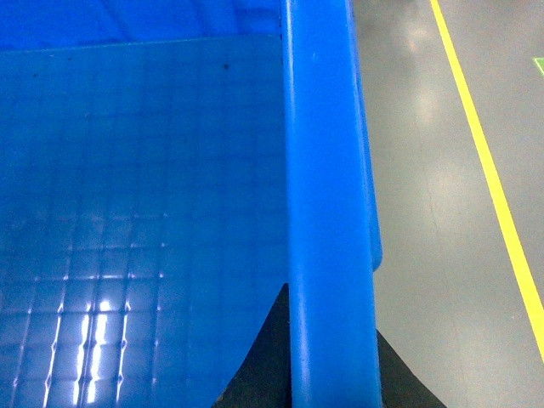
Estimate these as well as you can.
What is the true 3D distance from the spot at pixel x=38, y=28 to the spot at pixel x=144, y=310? 24.2 cm.
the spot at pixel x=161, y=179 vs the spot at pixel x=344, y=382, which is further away The spot at pixel x=161, y=179.
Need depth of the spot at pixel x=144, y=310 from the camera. 22.5 cm.
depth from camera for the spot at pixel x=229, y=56 27.5 cm.
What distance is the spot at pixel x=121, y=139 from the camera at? 26.2 cm.
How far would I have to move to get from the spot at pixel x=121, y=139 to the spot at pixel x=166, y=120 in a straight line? 3.7 cm.
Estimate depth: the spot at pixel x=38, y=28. 27.2 cm.
